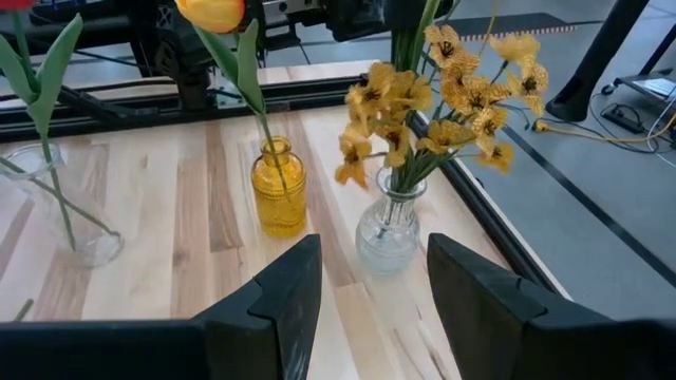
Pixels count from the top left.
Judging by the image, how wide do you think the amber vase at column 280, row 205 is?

2.4 inches.

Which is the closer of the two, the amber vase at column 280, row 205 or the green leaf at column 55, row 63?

The green leaf.

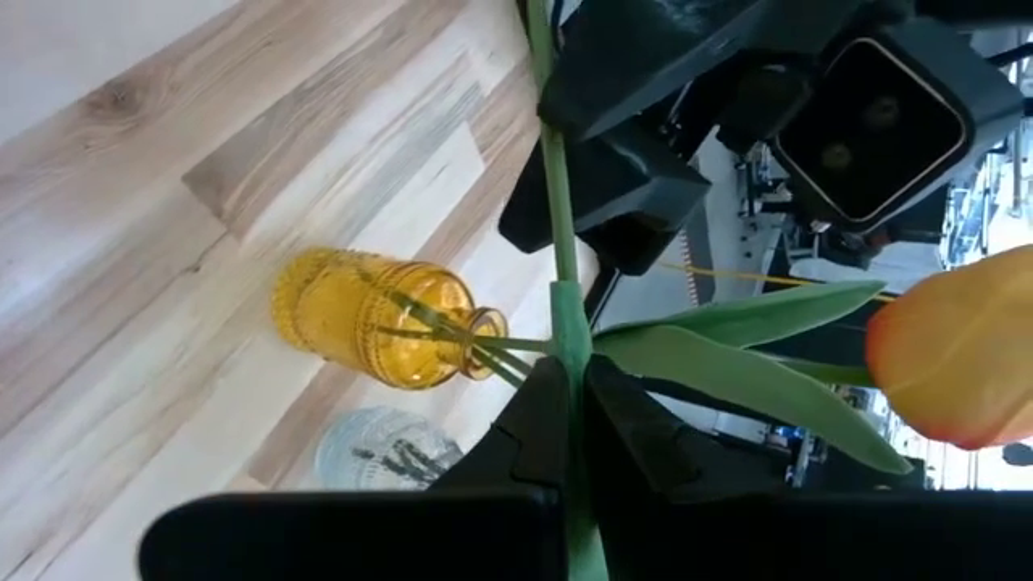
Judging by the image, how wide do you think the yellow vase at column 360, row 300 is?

2.2 inches.

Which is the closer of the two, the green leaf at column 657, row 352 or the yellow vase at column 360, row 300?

The green leaf.

